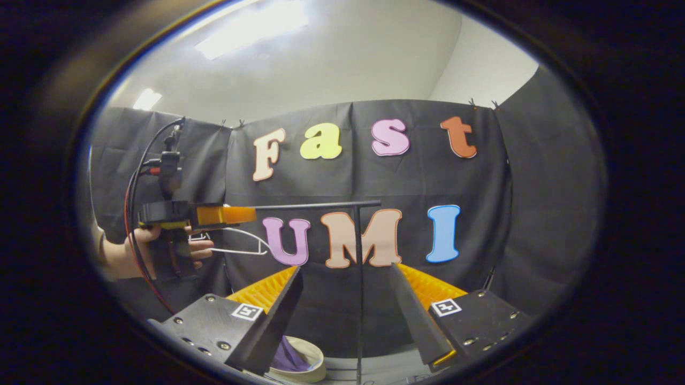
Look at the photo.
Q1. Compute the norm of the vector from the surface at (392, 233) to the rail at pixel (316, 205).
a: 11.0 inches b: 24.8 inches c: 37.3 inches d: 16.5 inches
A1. d

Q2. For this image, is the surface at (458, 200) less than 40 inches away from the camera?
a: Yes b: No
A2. a

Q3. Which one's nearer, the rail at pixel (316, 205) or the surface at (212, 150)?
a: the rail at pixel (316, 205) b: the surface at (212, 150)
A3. a

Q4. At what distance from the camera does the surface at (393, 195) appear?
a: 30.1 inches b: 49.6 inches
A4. a

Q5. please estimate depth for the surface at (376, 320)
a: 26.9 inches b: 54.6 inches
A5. a

